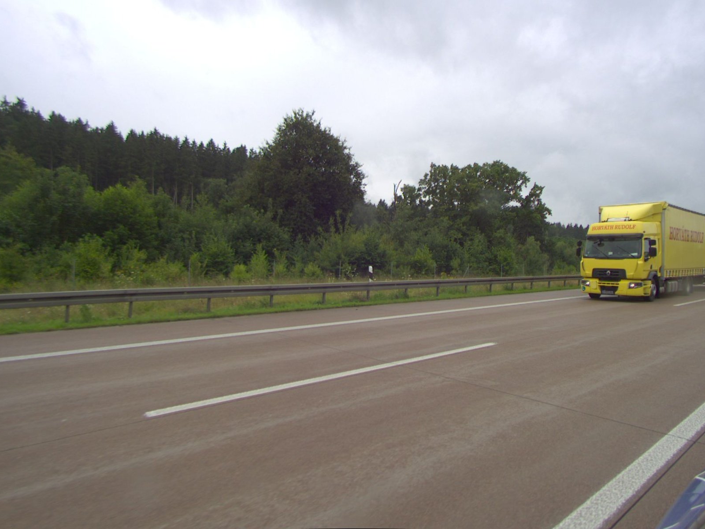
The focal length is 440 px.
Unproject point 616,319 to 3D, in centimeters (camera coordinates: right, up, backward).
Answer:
(679, -135, -1118)

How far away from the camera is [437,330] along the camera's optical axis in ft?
30.7

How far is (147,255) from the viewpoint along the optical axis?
30922mm

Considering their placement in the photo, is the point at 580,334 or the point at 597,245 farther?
the point at 597,245

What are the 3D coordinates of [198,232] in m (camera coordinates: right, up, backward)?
(-12.20, 2.40, -34.76)

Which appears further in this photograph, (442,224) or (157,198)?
(442,224)

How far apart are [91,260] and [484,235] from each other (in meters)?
39.0

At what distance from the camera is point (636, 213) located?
1765 cm

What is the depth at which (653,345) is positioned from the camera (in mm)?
7726

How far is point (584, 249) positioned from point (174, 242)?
92.2 ft

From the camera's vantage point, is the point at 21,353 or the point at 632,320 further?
the point at 632,320

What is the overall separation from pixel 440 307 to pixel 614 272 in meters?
8.61

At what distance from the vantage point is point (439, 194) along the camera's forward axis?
58.3m

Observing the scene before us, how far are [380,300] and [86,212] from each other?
77.1ft

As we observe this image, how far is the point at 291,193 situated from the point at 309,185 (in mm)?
2378

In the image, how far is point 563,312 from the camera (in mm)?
12688

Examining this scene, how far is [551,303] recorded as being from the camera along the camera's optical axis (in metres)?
15.2

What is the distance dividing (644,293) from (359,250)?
20.8 m

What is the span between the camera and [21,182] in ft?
96.8

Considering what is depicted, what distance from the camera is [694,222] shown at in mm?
20402

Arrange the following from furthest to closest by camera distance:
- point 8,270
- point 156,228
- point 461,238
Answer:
point 461,238
point 156,228
point 8,270

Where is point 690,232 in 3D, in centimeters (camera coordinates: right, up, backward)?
(1554, 142, -1989)

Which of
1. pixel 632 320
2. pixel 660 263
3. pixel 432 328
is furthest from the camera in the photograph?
pixel 660 263
